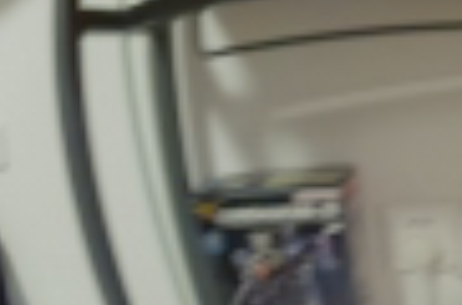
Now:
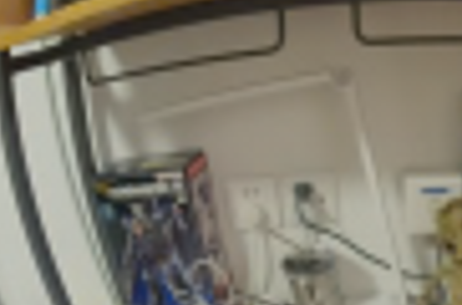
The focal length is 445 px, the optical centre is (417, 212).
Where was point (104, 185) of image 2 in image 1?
[210, 206]
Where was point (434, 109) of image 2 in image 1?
out of view
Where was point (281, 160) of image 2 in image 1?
out of view
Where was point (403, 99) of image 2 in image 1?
out of view
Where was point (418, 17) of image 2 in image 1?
out of view
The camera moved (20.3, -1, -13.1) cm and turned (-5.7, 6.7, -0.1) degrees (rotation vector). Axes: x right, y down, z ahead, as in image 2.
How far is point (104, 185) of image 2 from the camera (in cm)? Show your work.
Match in image 1: (210, 206)
Lens distortion: too large to triangulate
Depth by eye ≈ 57.1 cm
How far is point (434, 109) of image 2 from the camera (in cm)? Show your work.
Match in image 1: out of view, so can't triangulate
Depth by eye ≈ 65.2 cm
